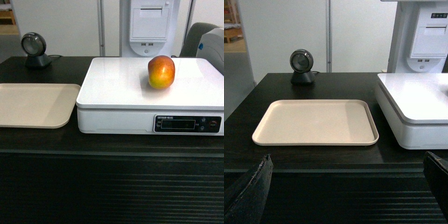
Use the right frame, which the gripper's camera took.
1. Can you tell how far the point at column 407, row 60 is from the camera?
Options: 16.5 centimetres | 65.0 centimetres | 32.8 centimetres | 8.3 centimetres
65.0 centimetres
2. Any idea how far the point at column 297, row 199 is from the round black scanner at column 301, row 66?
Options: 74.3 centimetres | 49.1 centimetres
49.1 centimetres
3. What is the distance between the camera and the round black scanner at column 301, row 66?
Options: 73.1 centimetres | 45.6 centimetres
73.1 centimetres
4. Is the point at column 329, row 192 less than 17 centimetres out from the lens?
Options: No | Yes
No
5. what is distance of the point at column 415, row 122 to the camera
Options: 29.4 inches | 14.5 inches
14.5 inches
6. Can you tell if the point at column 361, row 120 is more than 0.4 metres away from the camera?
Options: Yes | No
Yes
